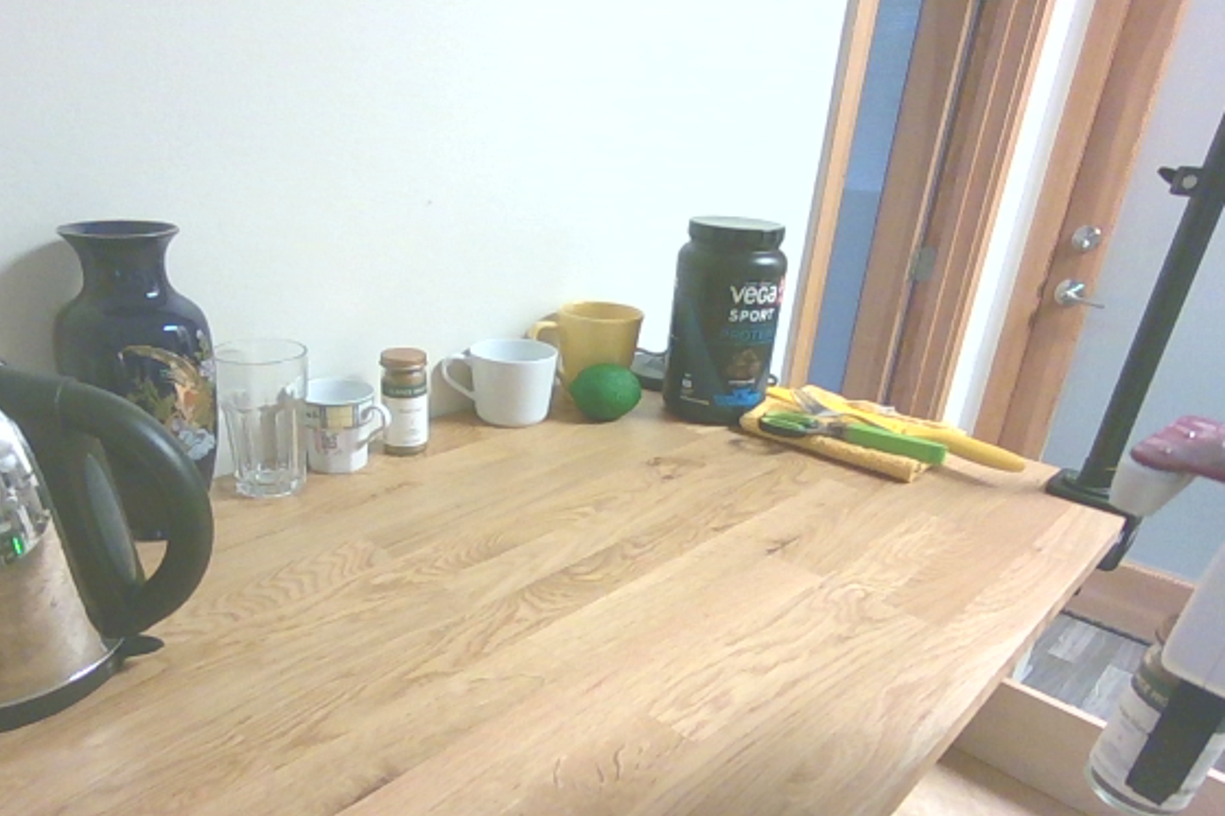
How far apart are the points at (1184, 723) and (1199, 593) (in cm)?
11.0
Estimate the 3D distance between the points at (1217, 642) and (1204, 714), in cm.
9.1
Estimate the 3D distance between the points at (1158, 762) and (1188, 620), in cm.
12.8
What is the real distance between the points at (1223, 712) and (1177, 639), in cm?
8.5
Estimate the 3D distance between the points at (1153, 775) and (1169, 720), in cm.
3.6
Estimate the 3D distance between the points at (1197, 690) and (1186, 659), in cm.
7.4
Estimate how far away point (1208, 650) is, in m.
0.347
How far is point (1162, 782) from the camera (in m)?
0.435
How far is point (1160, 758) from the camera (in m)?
0.431
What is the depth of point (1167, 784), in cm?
43.4
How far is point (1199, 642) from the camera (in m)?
0.348
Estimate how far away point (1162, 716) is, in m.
0.423
